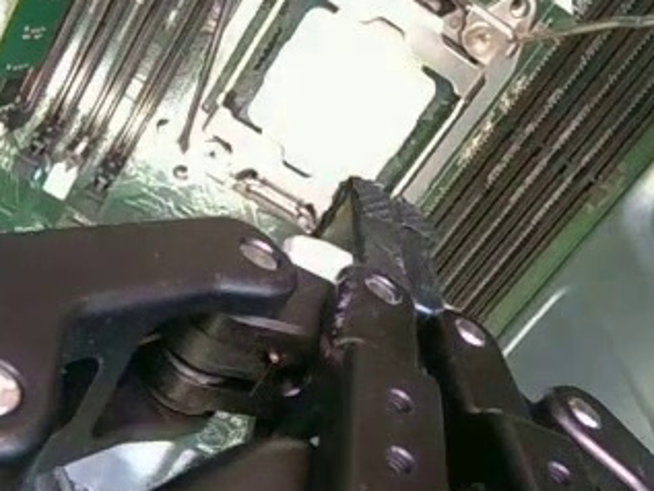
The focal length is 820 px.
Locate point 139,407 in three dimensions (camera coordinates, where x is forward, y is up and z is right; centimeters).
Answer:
(10.4, -2.1, -2.4)

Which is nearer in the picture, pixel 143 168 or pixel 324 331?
pixel 324 331

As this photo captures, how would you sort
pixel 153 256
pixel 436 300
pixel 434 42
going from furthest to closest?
pixel 434 42, pixel 436 300, pixel 153 256

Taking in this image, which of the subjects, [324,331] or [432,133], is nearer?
[324,331]

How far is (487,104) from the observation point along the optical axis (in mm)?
241

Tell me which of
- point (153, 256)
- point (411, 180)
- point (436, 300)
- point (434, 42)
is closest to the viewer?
point (153, 256)

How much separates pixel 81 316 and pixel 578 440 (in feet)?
0.224

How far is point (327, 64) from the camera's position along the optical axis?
9.06 inches

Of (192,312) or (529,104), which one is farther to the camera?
(529,104)

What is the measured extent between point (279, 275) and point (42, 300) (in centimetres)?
3.7

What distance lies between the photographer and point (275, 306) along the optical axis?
4.28 inches

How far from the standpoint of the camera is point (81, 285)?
88mm

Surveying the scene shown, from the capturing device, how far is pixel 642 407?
0.203 meters

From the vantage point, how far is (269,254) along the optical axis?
11.5 centimetres

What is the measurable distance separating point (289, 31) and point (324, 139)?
0.105 feet

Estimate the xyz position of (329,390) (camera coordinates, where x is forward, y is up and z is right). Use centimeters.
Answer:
(9.4, -1.7, 0.0)

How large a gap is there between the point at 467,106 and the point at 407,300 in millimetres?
129

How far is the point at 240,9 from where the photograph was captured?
9.00 inches

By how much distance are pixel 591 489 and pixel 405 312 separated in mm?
38

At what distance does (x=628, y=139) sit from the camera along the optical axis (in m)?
0.244

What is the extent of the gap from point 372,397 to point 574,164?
179mm

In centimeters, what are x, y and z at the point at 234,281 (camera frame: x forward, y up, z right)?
(10.4, -0.5, -1.2)

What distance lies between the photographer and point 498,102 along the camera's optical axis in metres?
0.242
